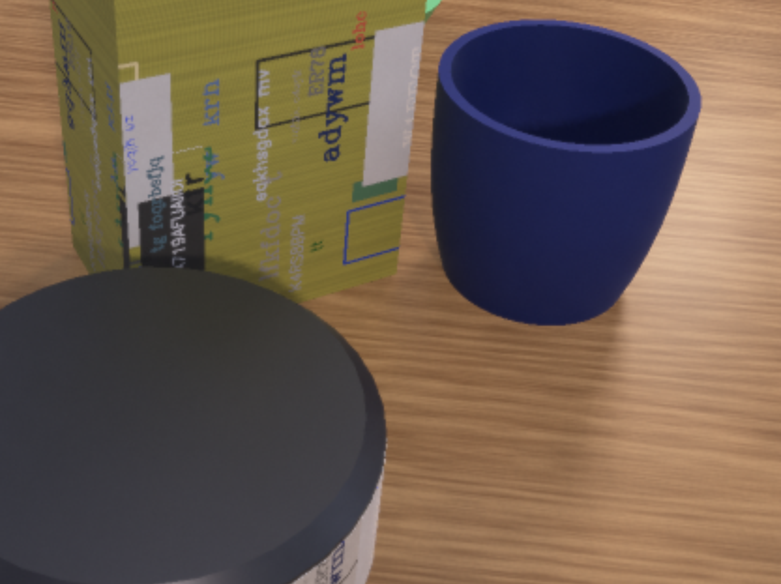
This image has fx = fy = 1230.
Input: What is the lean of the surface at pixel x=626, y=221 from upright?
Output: about 3 deg
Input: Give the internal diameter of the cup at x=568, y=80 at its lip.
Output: about 5.4 cm
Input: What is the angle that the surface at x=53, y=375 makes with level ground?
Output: about 0 deg
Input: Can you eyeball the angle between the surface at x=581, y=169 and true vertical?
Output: about 0 deg
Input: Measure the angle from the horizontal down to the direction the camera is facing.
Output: about 39 deg
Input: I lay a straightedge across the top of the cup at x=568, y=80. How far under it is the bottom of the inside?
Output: about 5.1 cm
